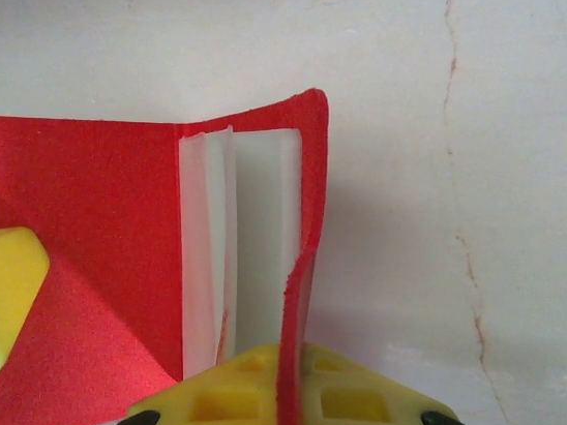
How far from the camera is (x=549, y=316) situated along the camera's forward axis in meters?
0.107

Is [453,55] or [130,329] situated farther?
[130,329]

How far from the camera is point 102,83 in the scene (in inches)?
6.32

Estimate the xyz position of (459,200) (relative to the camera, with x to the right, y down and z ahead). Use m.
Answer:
(0.049, -0.003, 0.113)

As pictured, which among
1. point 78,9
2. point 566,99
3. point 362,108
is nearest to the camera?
point 566,99

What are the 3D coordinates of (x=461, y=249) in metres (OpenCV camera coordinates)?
(0.050, 0.011, 0.114)

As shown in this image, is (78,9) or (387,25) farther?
(78,9)

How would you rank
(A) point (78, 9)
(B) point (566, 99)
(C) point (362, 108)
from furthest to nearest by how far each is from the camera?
1. (A) point (78, 9)
2. (C) point (362, 108)
3. (B) point (566, 99)

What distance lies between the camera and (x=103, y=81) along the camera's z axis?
0.160 m

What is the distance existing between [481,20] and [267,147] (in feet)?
0.224

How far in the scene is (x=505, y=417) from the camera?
0.372ft

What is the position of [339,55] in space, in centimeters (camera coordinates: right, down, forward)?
(1.7, -4.7, 12.2)

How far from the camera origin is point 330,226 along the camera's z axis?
0.129 m

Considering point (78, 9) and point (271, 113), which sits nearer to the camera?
point (271, 113)

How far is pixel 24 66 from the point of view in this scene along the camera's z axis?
17.7 cm

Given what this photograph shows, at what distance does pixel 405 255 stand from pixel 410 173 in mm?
24

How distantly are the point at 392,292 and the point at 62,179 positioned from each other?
108 millimetres

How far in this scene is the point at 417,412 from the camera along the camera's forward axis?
0.207 feet

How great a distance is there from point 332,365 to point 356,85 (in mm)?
81

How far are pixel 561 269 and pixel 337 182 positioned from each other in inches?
2.54

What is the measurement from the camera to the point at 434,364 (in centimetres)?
12.0

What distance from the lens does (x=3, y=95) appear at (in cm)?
18.5

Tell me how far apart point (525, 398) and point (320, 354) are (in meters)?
0.069
